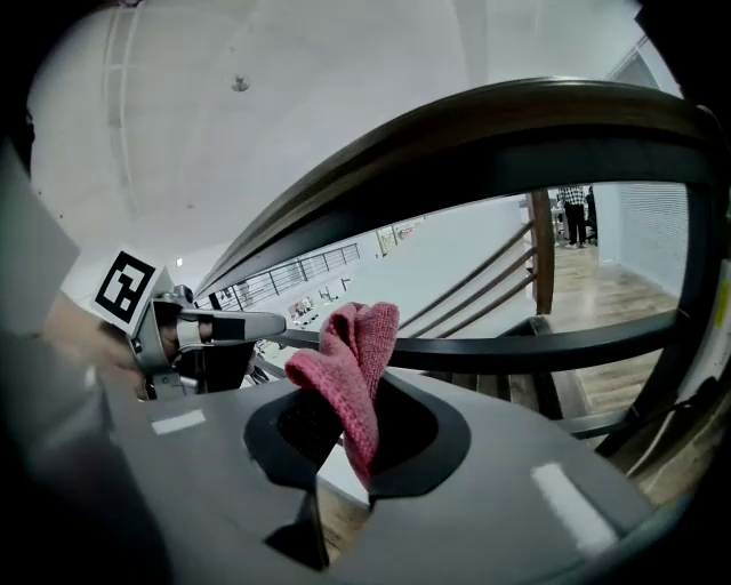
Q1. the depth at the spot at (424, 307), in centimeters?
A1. 165.5 centimeters

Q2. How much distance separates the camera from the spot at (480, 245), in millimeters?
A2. 1230 millimeters

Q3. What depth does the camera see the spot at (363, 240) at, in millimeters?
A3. 8427 millimeters

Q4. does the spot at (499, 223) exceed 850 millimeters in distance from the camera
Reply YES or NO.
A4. YES

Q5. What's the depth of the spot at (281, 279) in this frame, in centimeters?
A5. 559.3 centimeters

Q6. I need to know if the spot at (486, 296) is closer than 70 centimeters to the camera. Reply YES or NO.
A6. NO

